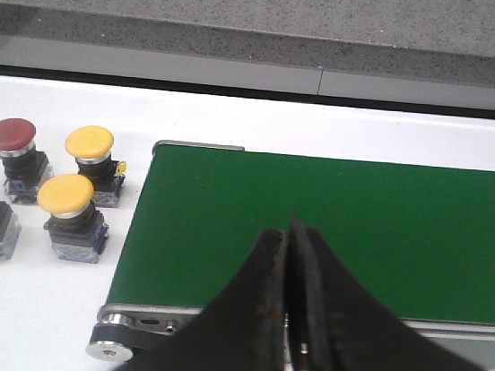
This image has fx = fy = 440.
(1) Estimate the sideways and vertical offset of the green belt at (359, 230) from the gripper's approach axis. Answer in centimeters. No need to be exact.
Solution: Right by 6 cm / down by 10 cm
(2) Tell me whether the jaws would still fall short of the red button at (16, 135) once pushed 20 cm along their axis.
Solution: Yep
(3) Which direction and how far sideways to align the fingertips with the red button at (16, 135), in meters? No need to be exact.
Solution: Left by 0.22 m
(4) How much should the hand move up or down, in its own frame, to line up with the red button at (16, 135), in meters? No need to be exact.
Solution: Down by 0.04 m
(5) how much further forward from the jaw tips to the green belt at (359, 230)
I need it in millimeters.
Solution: Roughly 207 mm
